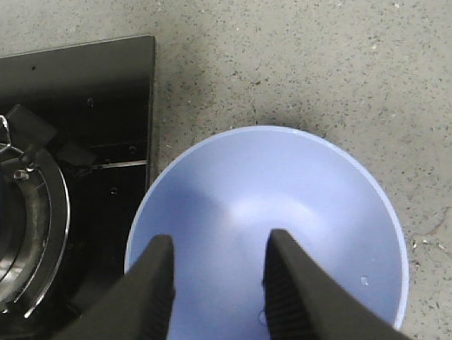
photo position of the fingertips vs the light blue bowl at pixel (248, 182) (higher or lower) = Lower.
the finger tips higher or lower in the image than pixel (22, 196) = Lower.
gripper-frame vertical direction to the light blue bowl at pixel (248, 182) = Down.
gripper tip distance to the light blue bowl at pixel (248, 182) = 17.3 centimeters.
